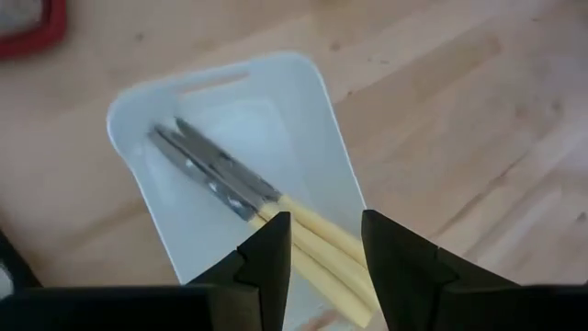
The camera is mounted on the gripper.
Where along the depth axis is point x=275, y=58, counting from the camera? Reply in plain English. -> 27.9 cm from the camera.
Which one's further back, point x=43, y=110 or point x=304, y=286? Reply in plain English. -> The farther one is point x=304, y=286.
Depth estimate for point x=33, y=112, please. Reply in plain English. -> It's roughly 20.7 cm from the lens.
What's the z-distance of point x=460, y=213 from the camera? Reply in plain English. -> Estimated at 36.8 cm.
